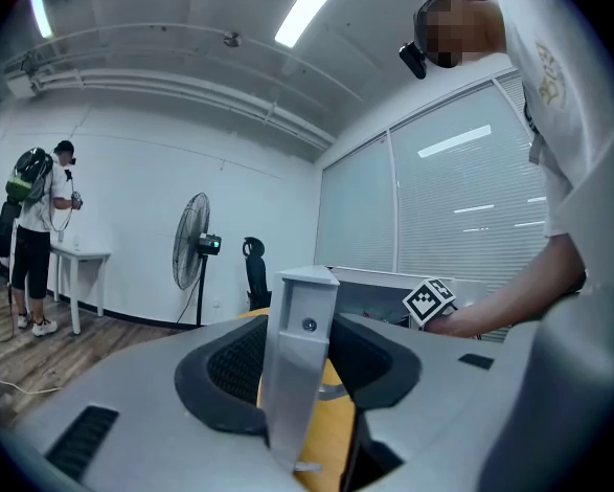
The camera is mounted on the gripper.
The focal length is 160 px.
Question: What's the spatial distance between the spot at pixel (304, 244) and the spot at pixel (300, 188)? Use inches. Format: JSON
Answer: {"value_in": 32.1}

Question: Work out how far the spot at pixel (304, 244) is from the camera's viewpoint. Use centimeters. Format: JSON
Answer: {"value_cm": 206.6}

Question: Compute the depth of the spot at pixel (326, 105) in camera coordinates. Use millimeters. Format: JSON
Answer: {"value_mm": 1926}

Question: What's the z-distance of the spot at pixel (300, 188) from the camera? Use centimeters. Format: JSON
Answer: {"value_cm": 218.9}

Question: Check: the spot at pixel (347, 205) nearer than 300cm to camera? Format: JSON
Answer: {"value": true}

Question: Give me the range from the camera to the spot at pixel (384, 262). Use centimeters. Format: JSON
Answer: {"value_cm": 119.9}

